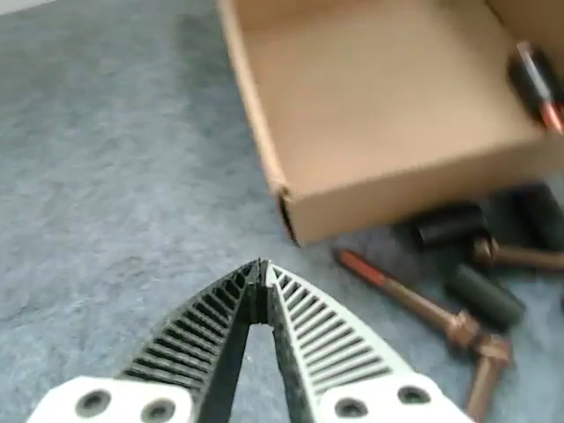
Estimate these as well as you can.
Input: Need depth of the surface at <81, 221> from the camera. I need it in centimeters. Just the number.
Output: 25.4
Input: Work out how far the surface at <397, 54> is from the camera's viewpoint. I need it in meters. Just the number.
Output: 0.270
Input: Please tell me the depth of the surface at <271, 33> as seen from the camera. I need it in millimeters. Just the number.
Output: 299
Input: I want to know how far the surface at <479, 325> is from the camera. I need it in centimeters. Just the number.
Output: 19.2
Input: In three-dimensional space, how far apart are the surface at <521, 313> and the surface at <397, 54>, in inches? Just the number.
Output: 7.1
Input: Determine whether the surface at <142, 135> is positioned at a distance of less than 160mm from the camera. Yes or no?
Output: no
